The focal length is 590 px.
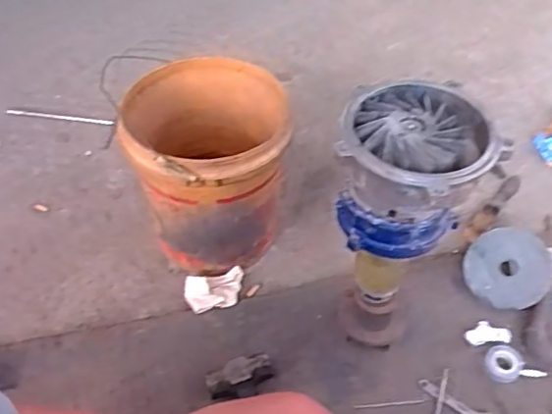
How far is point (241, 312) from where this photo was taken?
1.159 m

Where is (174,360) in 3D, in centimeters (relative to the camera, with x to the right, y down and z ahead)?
(-18.9, 28.7, 110.0)

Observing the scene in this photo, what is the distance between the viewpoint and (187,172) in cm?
96.7

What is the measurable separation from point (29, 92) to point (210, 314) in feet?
3.203

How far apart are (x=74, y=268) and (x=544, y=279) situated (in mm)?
948

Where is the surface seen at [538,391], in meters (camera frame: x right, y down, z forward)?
(0.460, 0.324, 1.033)

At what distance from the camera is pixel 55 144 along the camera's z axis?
155.1cm

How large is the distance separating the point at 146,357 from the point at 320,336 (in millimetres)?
328

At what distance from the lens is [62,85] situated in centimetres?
172.3

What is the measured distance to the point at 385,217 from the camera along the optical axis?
2.627 feet

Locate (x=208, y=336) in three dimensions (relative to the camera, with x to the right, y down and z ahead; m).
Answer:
(-0.129, 0.248, 1.131)

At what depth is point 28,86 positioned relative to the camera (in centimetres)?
175.9

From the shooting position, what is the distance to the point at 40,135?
5.155 ft

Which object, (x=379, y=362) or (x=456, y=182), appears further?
(x=379, y=362)

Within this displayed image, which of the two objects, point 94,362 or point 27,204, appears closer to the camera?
point 94,362

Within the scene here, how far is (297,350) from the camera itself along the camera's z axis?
1100 millimetres

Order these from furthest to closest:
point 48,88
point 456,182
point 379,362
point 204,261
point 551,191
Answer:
1. point 48,88
2. point 551,191
3. point 204,261
4. point 379,362
5. point 456,182

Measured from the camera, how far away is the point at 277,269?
4.065 feet

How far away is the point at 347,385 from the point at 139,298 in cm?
44.2

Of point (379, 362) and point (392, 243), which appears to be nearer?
point (392, 243)

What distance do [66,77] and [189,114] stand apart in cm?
73.2

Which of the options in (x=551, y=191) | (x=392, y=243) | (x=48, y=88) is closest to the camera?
(x=392, y=243)

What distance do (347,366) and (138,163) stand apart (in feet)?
1.707
